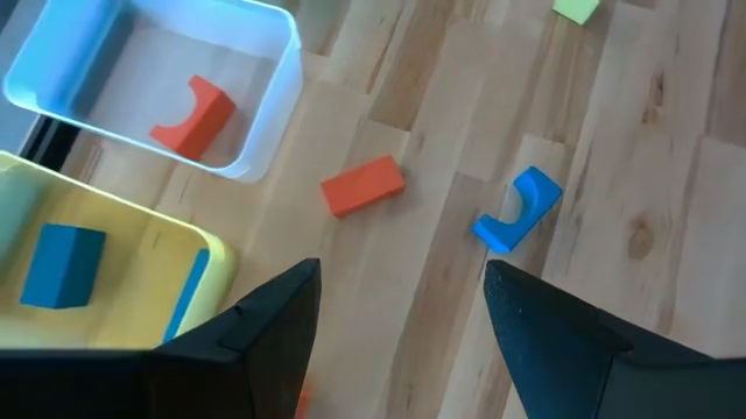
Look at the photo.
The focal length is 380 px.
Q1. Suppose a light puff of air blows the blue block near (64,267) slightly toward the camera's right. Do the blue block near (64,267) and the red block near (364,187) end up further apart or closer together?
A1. closer together

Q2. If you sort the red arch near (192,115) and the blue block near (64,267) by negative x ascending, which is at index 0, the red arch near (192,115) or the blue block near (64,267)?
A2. the red arch

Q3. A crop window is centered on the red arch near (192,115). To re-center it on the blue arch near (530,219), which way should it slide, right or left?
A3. right

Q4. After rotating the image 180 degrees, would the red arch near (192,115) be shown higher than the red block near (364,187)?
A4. no

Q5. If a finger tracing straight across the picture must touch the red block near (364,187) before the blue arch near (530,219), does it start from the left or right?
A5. left

